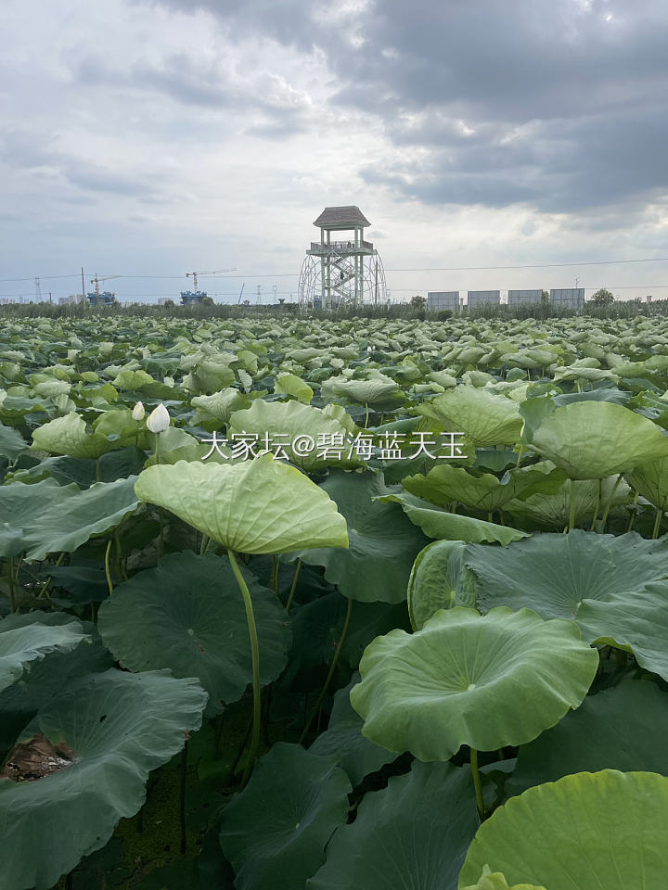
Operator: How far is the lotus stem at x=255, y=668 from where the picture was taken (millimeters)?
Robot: Its depth is about 2027 millimeters.
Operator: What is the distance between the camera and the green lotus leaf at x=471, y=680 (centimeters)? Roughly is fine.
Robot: That's 158 centimeters.
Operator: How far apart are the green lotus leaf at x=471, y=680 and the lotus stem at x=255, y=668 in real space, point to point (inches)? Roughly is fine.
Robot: They're about 23 inches apart.
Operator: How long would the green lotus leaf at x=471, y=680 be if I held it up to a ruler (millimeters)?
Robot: Somewhere around 386 millimeters.
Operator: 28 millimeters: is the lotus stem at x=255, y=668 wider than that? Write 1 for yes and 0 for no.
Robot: 0
